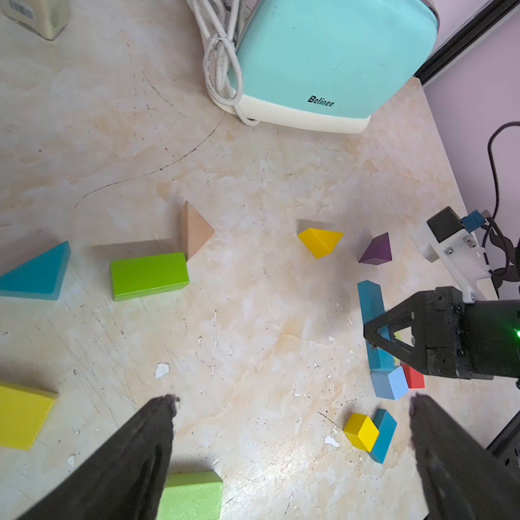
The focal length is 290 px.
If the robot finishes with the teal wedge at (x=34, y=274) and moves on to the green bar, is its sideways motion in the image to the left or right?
right

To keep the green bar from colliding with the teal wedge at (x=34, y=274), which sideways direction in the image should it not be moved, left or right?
left

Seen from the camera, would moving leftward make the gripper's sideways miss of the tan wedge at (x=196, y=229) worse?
no

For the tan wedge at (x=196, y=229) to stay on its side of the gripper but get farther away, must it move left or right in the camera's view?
left

